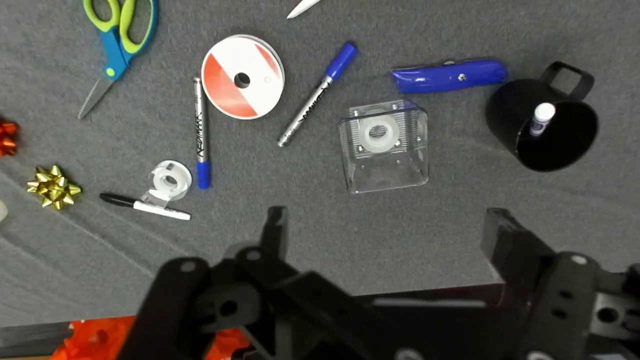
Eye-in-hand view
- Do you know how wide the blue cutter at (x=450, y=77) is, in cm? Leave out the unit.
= 3.6
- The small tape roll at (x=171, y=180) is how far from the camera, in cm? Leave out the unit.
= 57.1
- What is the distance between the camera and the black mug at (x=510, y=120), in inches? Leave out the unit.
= 16.6
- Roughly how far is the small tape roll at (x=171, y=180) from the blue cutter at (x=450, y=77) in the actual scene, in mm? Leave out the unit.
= 430
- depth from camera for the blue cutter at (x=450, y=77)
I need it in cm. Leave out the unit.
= 46.2
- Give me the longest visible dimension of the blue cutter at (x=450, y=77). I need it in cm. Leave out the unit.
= 13.4
